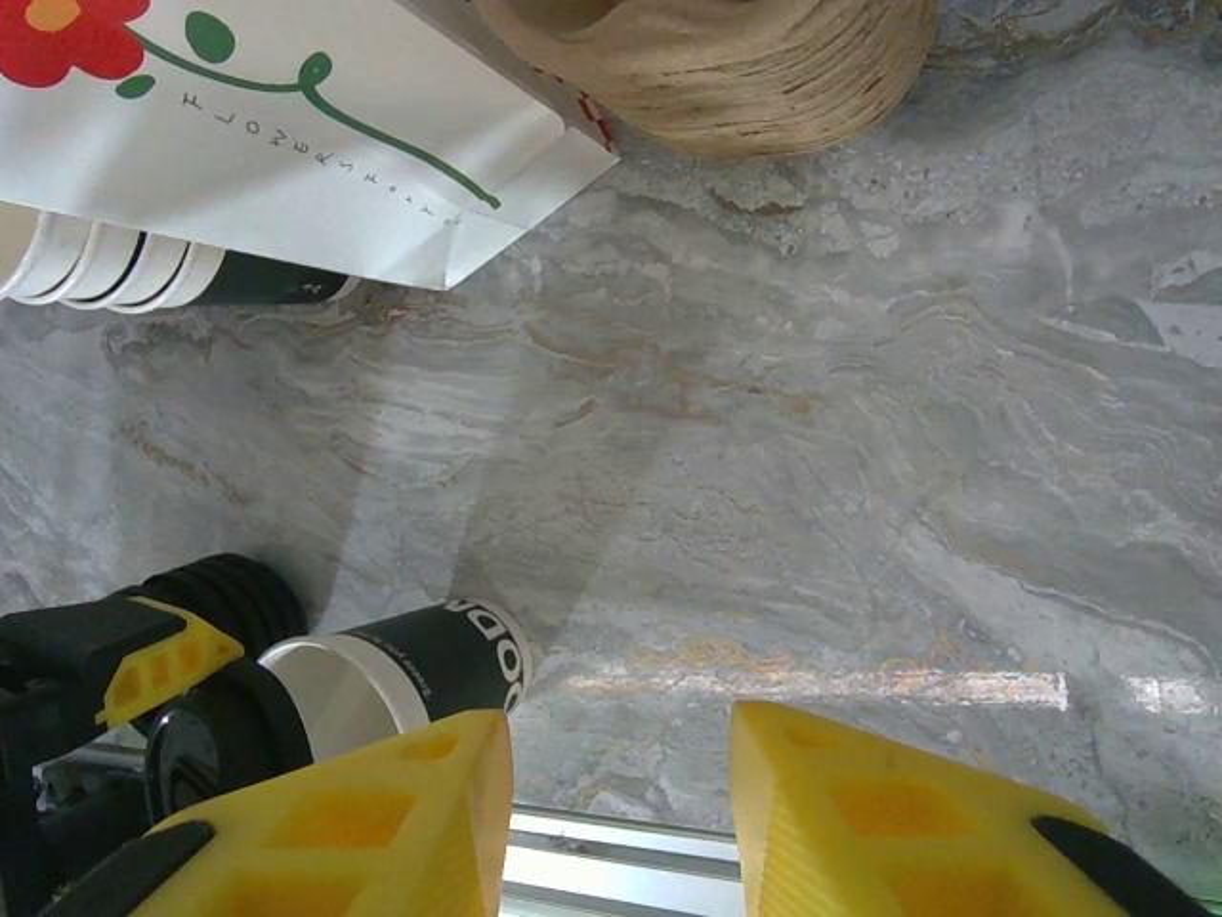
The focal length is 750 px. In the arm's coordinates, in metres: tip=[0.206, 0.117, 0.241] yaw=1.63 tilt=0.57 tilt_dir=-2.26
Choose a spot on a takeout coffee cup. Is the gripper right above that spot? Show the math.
Takeout coffee cup: at (411, 660)
Spot straight below the gripper: (860, 510)
Offset right in the image ≈ -0.154 m
Offset up in the image ≈ -0.053 m
Image right, in the arm's axes = (cos(yaw), sin(yaw)) = (cos(1.63), sin(1.63)) = (-0.059, 0.998)
Image up, in the arm's axes = (-sin(yaw), cos(yaw)) = (-0.998, -0.059)
Move = offset right × image right + offset up × image up = -0.154 × (-0.059, 0.998) + (-0.053) × (-0.998, -0.059) = (0.062, -0.151) m
New position = tip + move = (0.206, 0.117) + (0.062, -0.151) = (0.268, -0.034) m
Distance to move = √(0.062² + (-0.151)²) = 0.163 m
Lined up (within 0.02 m)? 0.163 ≥ 0.02, so no
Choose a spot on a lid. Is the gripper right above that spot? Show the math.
Lid: at (201, 746)
Spot straight below the gripper: (860, 510)
Offset right in the image ≈ -0.184 m
Offset up in the image ≈ -0.065 m
Image right, in the arm's axes = (cos(yaw), sin(yaw)) = (cos(1.63), sin(1.63)) = (-0.059, 0.998)
Image up, in the arm's axes = (-sin(yaw), cos(yaw)) = (-0.998, -0.059)
Move = offset right × image right + offset up × image up = -0.184 × (-0.059, 0.998) + (-0.065) × (-0.998, -0.059) = (0.076, -0.180) m
New position = tip + move = (0.206, 0.117) + (0.076, -0.180) = (0.282, -0.063) m
Distance to move = √(0.076² + (-0.180)²) = 0.195 m
Lined up (within 0.02 m)? 0.195 ≥ 0.02, so no
